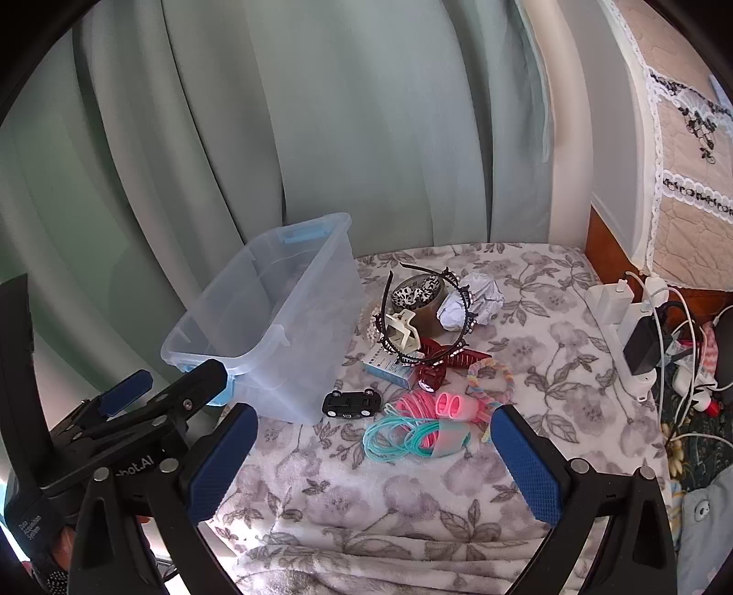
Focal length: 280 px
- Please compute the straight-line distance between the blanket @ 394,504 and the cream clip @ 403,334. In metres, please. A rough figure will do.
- 0.20 metres.
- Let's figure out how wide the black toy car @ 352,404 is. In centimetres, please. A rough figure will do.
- 3 centimetres.
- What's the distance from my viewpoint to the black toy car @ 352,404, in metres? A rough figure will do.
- 0.33 metres.
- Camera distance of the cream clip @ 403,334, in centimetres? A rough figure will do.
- 35 centimetres.
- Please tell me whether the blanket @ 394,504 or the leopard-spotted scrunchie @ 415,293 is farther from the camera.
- The leopard-spotted scrunchie.
